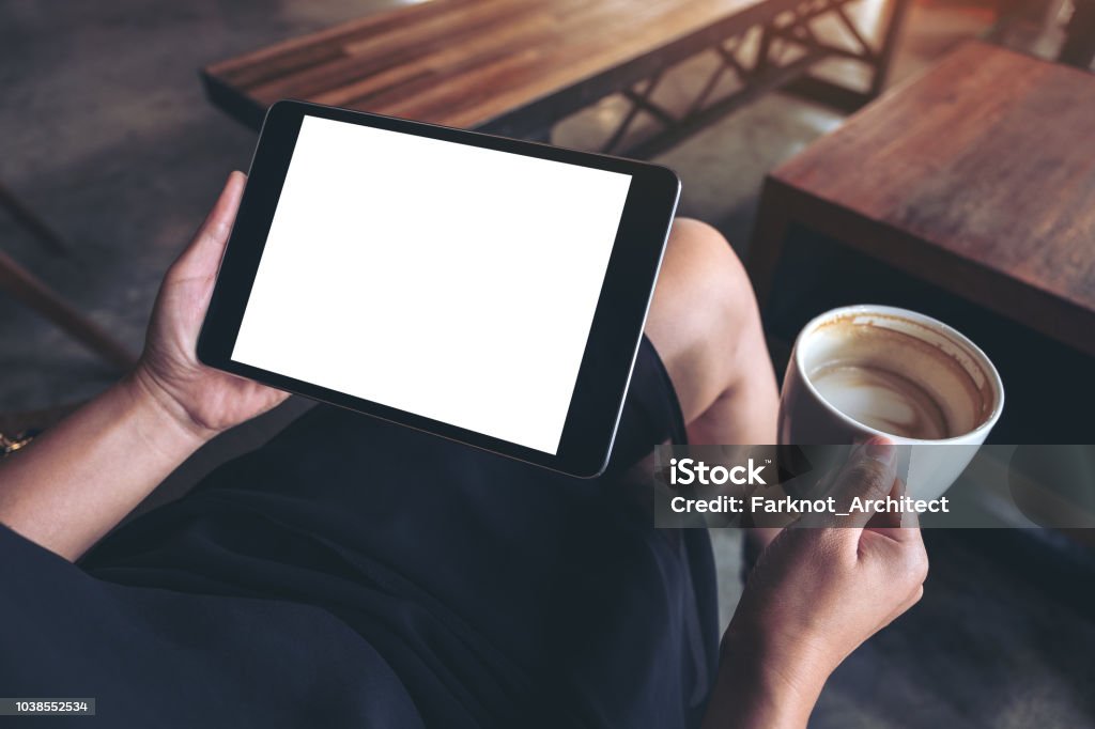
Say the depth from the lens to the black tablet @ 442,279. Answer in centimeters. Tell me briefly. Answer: The black tablet @ 442,279 is at a depth of 39.7 cm.
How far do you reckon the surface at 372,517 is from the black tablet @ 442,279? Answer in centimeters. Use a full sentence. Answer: The surface at 372,517 and the black tablet @ 442,279 are 12.1 cm apart.
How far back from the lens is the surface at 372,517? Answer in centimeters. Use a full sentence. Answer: In this image, the depth of the surface at 372,517 is roughly 41.6 cm.
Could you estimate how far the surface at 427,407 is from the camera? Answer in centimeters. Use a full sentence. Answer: The distance from the camera to the surface at 427,407 is 39.7 cm.
